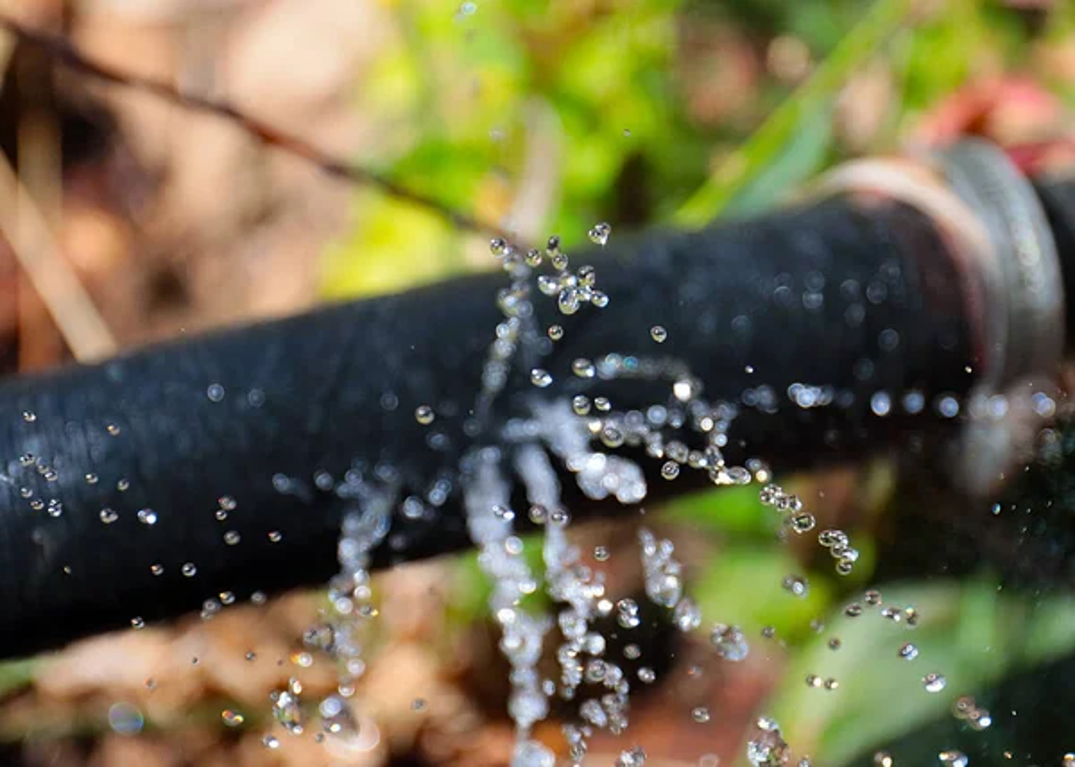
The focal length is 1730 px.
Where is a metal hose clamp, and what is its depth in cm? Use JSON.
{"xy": [1007, 309], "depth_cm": 17.3}
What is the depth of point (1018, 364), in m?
0.17
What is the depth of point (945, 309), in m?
0.17
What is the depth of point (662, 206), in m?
0.26
